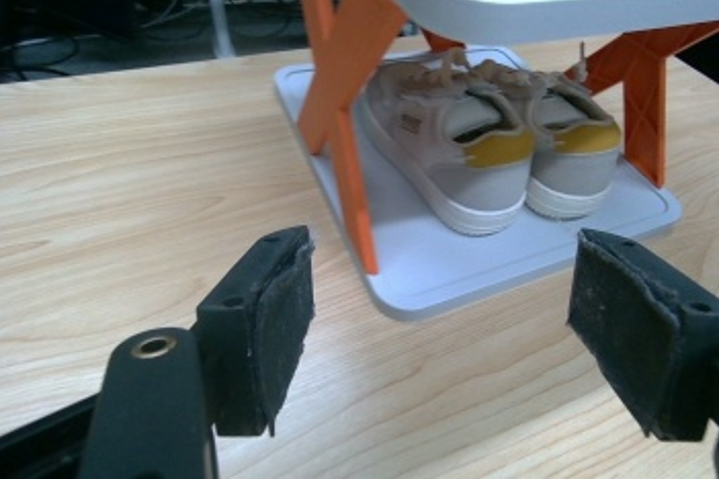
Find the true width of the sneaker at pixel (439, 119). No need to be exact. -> 8 cm
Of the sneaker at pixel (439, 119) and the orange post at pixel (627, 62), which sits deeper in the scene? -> The orange post sits farther back.
